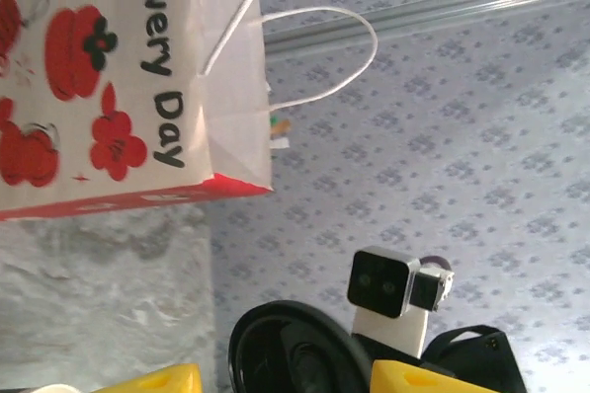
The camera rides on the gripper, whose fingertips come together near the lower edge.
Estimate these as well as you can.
> In 3D, how far are the fingertips from the black lid at 298,370? Use centimeters. No need to be exact.
Approximately 11 centimeters.
